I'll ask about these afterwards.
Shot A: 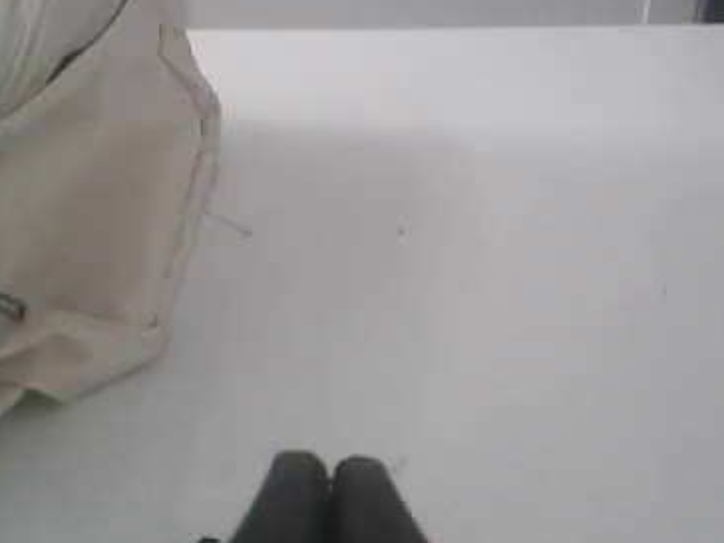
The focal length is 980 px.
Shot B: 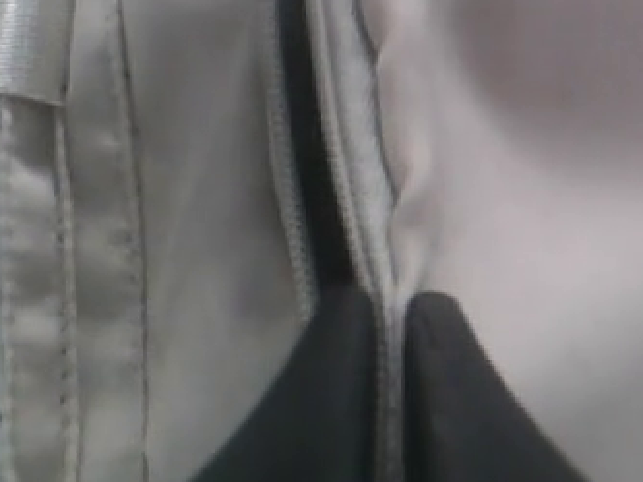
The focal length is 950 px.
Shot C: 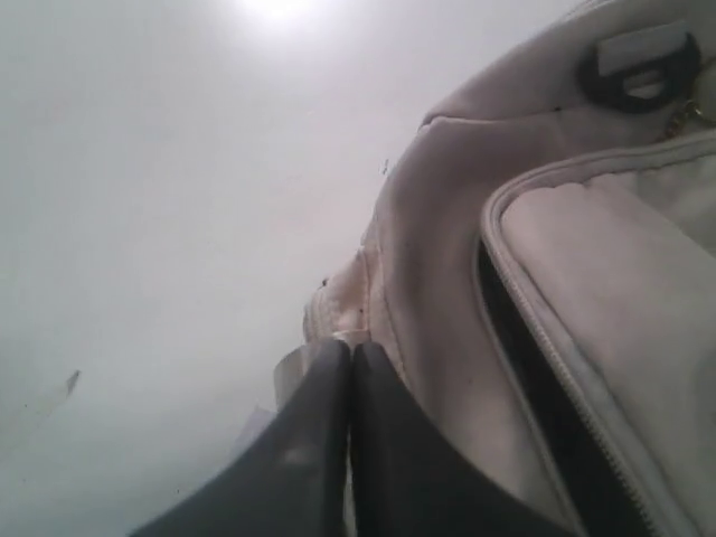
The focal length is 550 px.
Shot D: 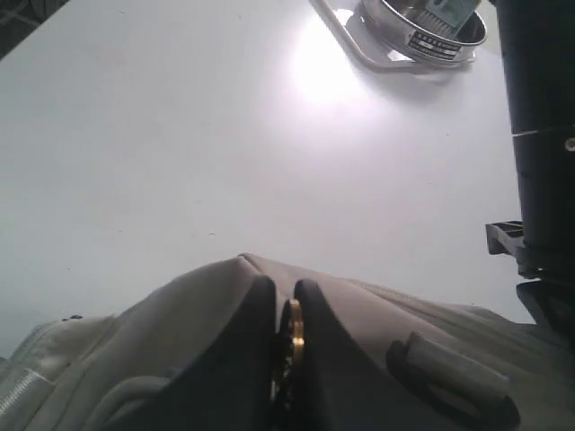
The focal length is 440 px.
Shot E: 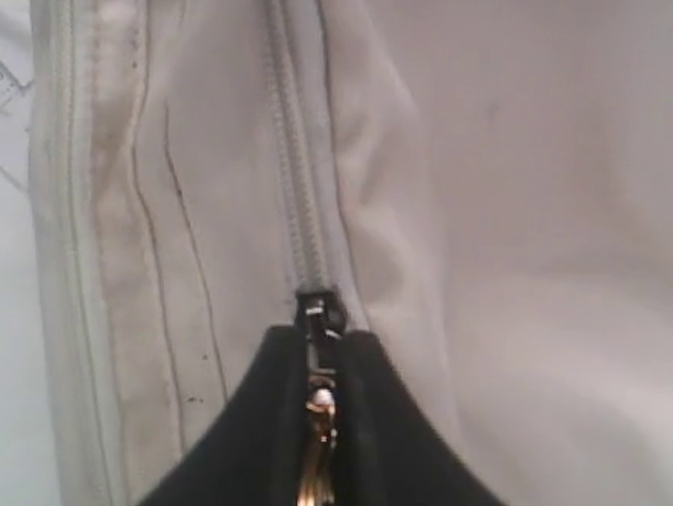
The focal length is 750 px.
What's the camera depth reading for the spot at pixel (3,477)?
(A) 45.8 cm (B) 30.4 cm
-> B
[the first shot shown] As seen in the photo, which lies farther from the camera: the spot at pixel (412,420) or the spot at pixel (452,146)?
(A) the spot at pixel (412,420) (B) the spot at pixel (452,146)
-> B
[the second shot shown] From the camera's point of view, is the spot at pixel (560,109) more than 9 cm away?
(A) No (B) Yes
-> B
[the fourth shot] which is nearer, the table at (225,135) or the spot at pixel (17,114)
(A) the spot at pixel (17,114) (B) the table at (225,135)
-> A
